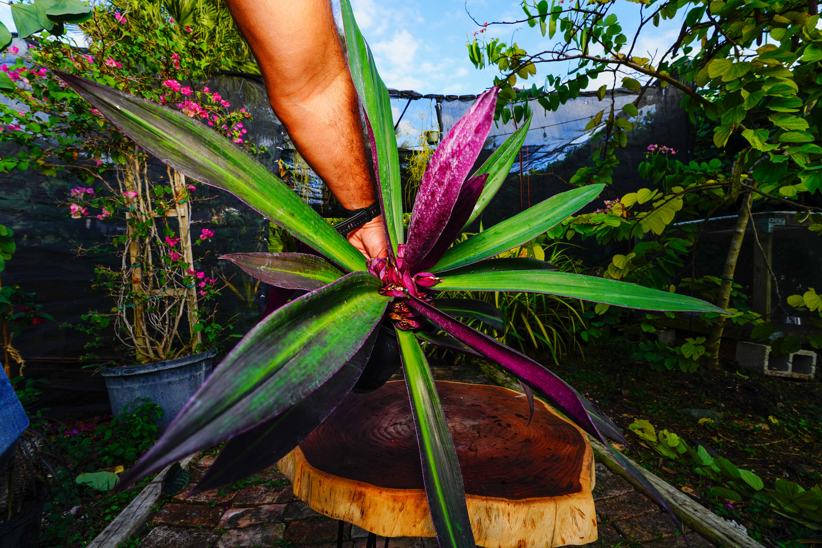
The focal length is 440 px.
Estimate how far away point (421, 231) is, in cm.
50.9
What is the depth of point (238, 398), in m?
0.36
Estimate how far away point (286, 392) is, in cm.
37.9
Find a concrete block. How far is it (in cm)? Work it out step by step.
Pixel: (776, 362)
Edge pixels: (736, 354), (816, 369)
Size in the image = √((816 − 736)² + (369 − 354)²) = 81 px
Real size ≈ 33.5 cm
Distance = focal length × real size ÷ size in the image = 440 × 33.5 ÷ 81 = 182.0 cm
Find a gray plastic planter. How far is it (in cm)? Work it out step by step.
Pixel: (157, 384)
Edge pixels: (108, 395), (210, 372)
Size in the image = √((210 − 108)² + (395 − 372)²) = 105 px
Real size ≈ 41.6 cm
Distance = focal length × real size ÷ size in the image = 440 × 41.6 ÷ 105 = 174.3 cm
